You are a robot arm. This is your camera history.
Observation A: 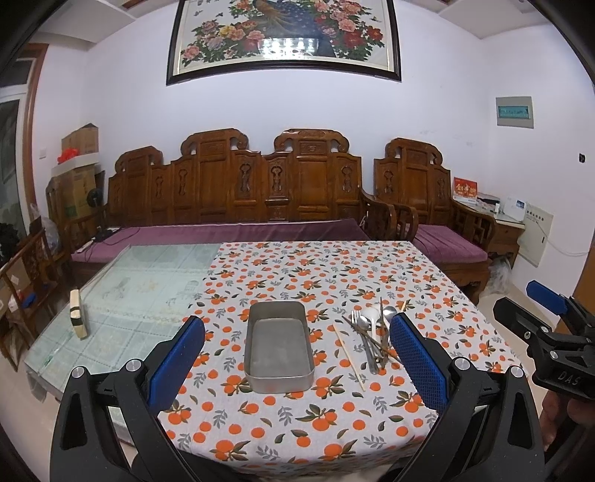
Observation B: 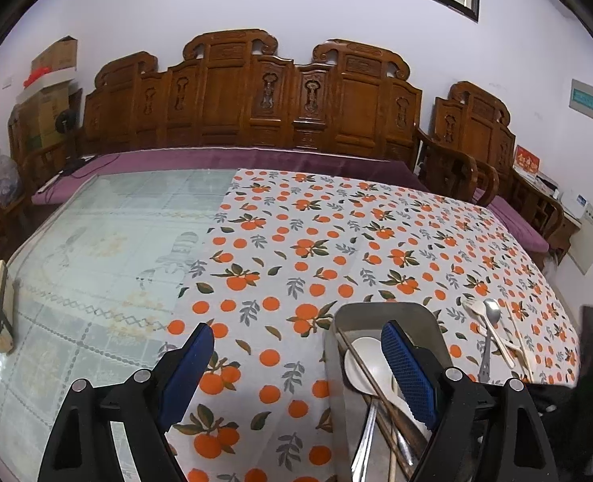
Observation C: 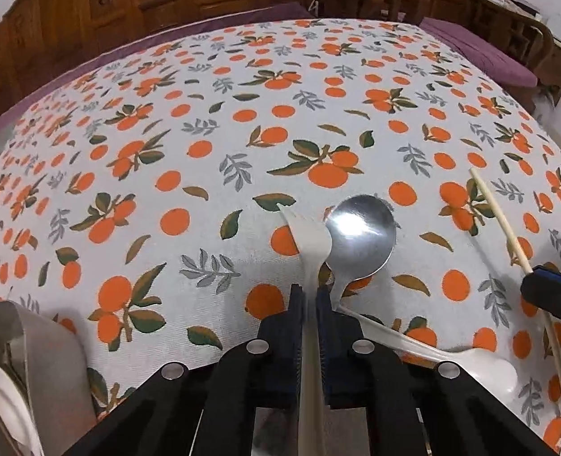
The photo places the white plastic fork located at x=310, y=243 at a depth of 16 cm.
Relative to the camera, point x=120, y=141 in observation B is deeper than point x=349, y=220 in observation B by 66 cm.
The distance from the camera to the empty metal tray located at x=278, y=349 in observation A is 45 cm.
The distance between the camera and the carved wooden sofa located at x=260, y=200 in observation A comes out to 153 cm.
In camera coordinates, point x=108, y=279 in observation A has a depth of 65 cm.
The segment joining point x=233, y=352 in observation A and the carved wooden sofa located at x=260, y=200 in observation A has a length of 124 cm.
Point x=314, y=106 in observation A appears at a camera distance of 138 cm.
